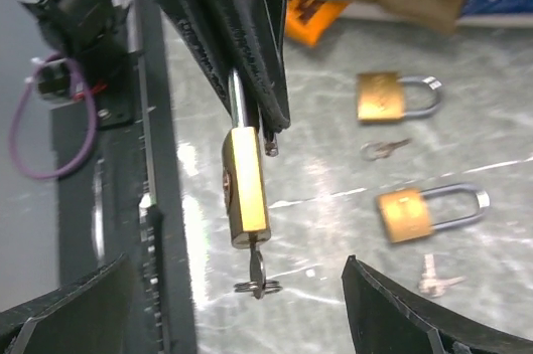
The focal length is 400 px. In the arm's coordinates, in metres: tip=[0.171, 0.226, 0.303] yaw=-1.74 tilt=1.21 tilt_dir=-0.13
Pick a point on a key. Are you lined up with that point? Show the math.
Key: at (256, 273)
Going straight down, the gripper lands at: (235, 269)
Offset right in the picture: about 0.010 m
Offset up in the picture: about -0.007 m
Picture right, in the arm's axes = (cos(yaw), sin(yaw)) = (cos(-1.74), sin(-1.74)) = (-0.168, -0.986)
Picture up, in the arm's axes = (-sin(yaw), cos(yaw)) = (0.986, -0.168)
Move = offset right * picture right + offset up * picture up = 0.010 * (-0.168, -0.986) + (-0.007) * (0.986, -0.168) = (-0.009, -0.009) m
Target = tip + move = (0.171, 0.226) + (-0.009, -0.009) = (0.162, 0.217) m
Length of the move = sqrt((-0.009)^2 + (-0.009)^2) = 0.013 m
Lined up (within 0.02 m)? 0.013 < 0.02, so yes
